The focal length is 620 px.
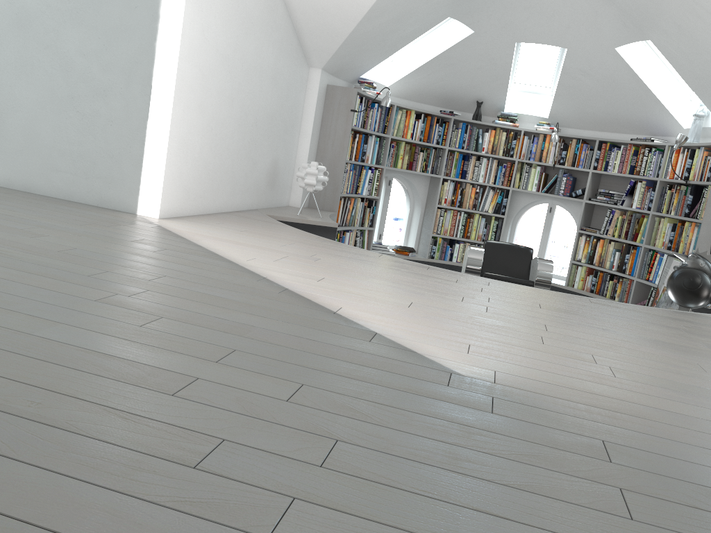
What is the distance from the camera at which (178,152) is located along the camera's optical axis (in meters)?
4.23

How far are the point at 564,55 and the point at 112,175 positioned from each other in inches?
214

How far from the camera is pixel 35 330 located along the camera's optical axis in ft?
5.60

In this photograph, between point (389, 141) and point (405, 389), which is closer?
point (405, 389)

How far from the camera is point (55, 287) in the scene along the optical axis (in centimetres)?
214

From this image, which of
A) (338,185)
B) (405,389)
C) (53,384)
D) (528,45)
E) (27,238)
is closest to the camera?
(53,384)

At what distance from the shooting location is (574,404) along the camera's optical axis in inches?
72.7

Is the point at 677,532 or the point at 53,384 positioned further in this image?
the point at 53,384

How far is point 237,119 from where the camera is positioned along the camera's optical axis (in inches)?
198

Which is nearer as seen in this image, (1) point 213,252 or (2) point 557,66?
(1) point 213,252

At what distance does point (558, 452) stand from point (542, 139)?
22.9 ft

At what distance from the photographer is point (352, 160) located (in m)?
7.04

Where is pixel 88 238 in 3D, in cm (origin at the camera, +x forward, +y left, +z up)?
(309, 134, 5)

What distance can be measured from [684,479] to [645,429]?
0.29m

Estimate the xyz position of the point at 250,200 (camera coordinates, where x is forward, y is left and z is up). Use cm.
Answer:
(561, 96, 44)

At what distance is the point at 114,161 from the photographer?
418 centimetres

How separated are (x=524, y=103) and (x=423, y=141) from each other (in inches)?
58.1

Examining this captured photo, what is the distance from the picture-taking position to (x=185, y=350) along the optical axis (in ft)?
5.74

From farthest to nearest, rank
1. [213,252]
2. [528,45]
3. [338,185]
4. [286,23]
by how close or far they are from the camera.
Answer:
[528,45] > [338,185] > [286,23] > [213,252]

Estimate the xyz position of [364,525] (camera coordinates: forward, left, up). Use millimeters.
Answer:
(1053, -15, -474)

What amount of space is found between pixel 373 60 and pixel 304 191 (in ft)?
5.47

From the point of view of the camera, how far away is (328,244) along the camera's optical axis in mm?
4273

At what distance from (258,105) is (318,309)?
3359mm
